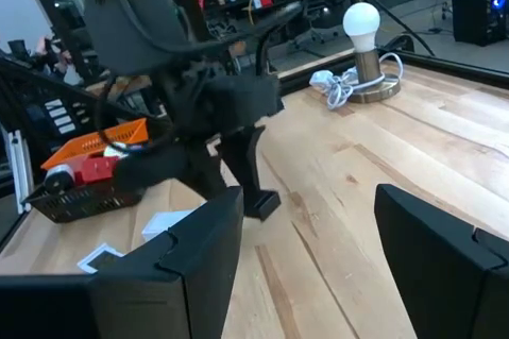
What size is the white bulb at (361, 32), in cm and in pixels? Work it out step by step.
Physical size: about 8.2 cm
Endpoints: (361, 2), (361, 52)
Apparent size = 52 - 2 = 50 px
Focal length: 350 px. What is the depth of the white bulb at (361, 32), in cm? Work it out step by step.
Depth = focal length * physical size / apparent size = 350 * 8.2 / 50 = 57.4 cm
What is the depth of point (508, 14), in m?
3.056
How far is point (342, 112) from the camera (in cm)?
57.4
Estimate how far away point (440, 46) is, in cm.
348.0
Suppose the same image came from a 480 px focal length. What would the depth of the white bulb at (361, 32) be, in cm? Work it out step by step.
Depth = focal length * physical size / apparent size = 480 * 8.2 / 50 = 78.7 cm
